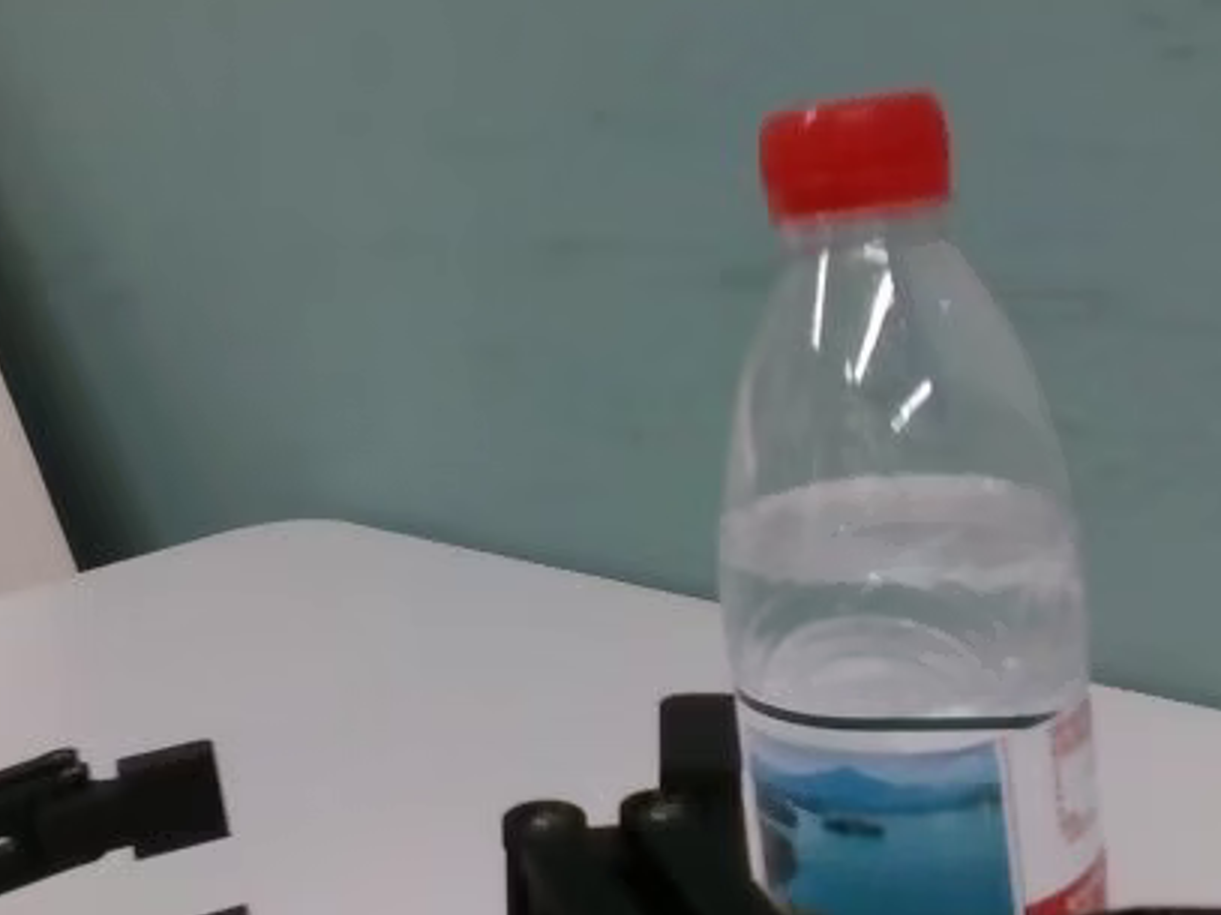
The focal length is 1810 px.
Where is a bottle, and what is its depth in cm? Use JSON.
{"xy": [901, 574], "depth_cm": 29.6}
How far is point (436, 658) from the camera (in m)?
0.78
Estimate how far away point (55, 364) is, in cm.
131.4
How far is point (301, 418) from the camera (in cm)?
105.8
